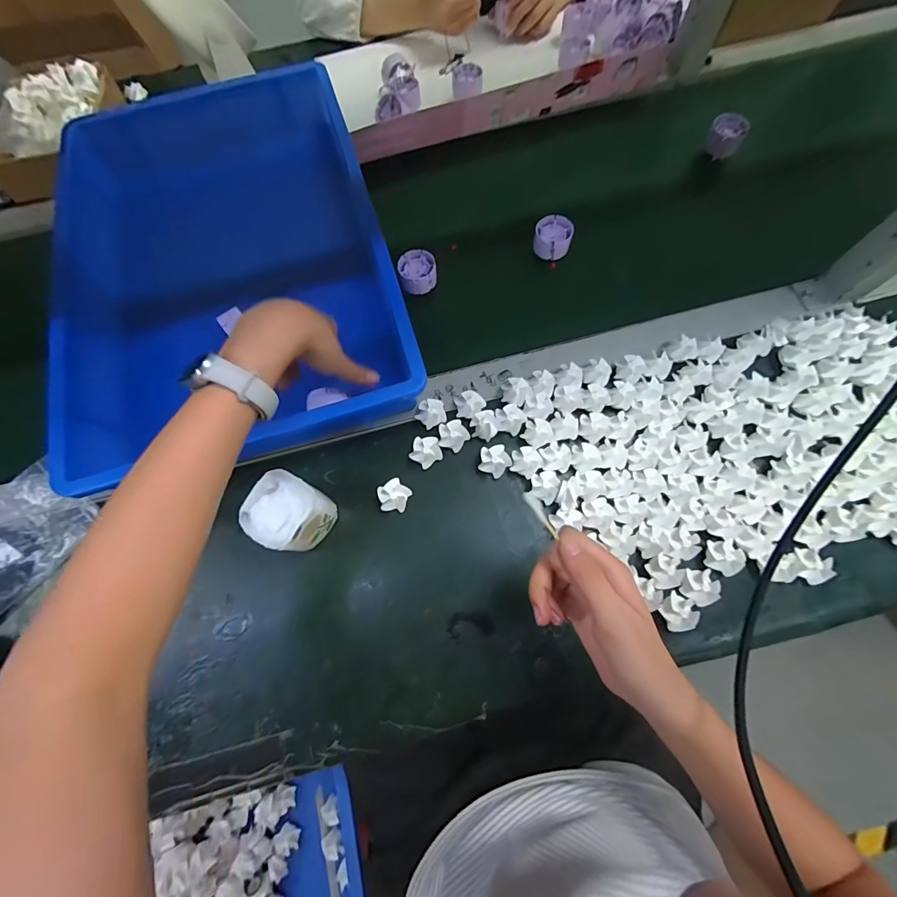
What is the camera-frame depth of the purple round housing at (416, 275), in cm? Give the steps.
Edges: (417, 248), (416, 296)
Actual size across the line of sight ~ 5.9 cm
Apparent size = sqrt((417 - 416)**2 + (296 - 248)**2) = 48 px
Focal length ~ 390 px
Distance from the camera = focal length * actual size / apparent size = 390 * 5.9 / 48 = 47.9 cm
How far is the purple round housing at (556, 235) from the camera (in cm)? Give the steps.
Edges: (553, 214), (553, 262)
Actual size across the line of sight ~ 6.2 cm
Apparent size = 262 - 214 = 48 px
Distance from the camera = focal length * actual size / apparent size = 390 * 6.2 / 48 = 50.4 cm
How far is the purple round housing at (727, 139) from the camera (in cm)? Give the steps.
Edges: (740, 114), (711, 158)
Actual size across the line of sight ~ 7.5 cm
Apparent size = sqrt((740 - 711)**2 + (158 - 114)**2) = 53 px
Distance from the camera = focal length * actual size / apparent size = 390 * 7.5 / 53 = 55.2 cm
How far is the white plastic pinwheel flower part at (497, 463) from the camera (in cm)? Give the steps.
Edges: (495, 444), (495, 479)
Actual size across the line of sight ~ 3.7 cm
Apparent size = 479 - 444 = 35 px
Distance from the camera = focal length * actual size / apparent size = 390 * 3.7 / 35 = 41.2 cm
